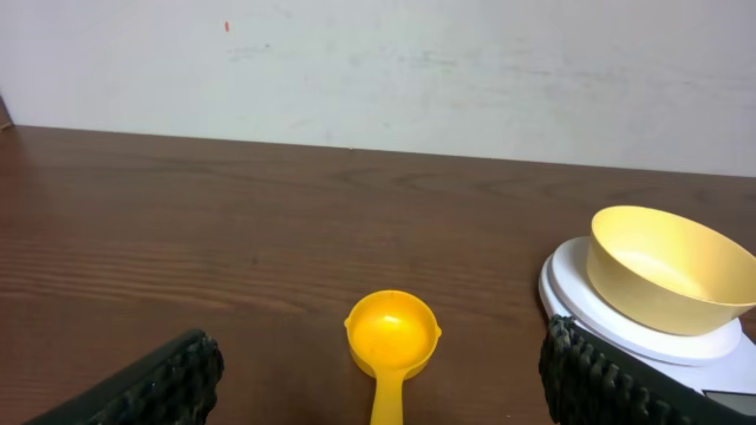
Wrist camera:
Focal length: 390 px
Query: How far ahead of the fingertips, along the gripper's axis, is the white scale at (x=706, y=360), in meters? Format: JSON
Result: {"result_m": 0.123}
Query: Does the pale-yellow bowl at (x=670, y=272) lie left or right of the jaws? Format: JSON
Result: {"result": "right"}
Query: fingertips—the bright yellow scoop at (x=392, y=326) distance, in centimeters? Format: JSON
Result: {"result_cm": 20.4}
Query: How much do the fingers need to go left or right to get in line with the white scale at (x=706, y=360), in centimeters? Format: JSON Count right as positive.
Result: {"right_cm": 22.9}
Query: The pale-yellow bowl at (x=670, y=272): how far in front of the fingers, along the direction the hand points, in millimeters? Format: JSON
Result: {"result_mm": 203}
